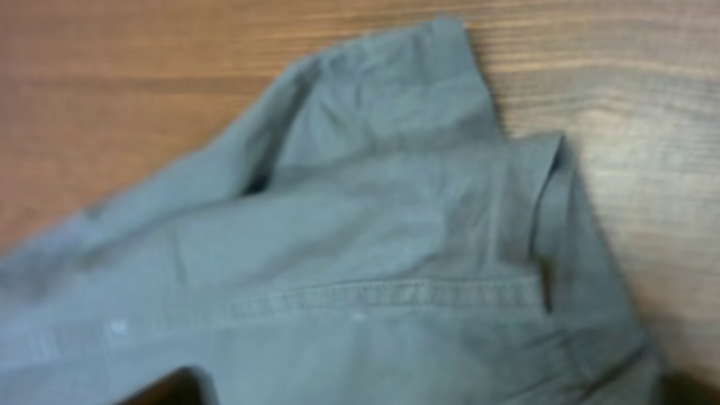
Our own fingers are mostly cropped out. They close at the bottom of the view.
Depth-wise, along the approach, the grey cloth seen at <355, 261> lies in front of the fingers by 14 centimeters.
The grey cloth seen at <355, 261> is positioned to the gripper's left.
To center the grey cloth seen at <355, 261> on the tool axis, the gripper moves 4 centimeters left and 5 centimeters down.
